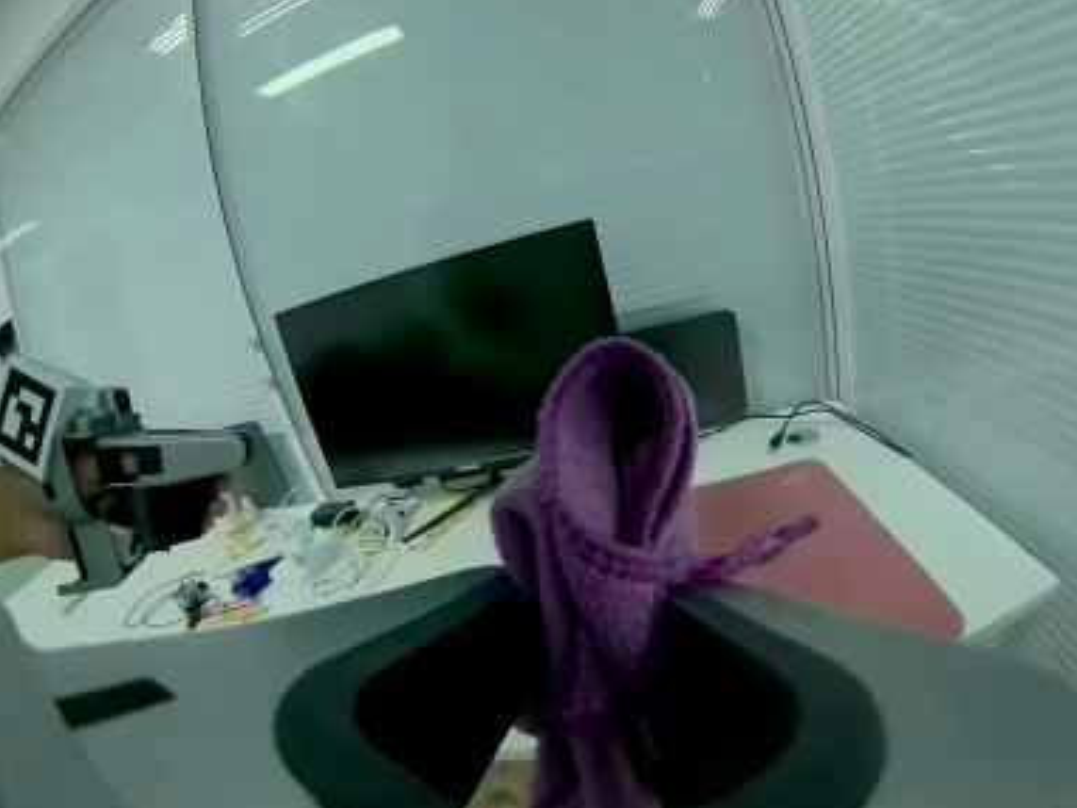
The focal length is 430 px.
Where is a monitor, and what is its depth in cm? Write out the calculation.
Pixel: (445, 348)
Edge pixels: (433, 264), (488, 457)
Span in the image = sqrt((488 - 433)^2 + (457 - 264)^2) = 201 px
Physical span: about 34.0 cm
Distance from the camera = focal length * physical span / span in the image = 430 * 34.0 / 201 = 72.7 cm
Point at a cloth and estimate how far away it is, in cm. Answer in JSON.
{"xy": [603, 498], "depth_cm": 8.9}
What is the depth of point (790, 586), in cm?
46.1
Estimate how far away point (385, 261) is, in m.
0.83
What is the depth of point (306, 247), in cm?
81.8
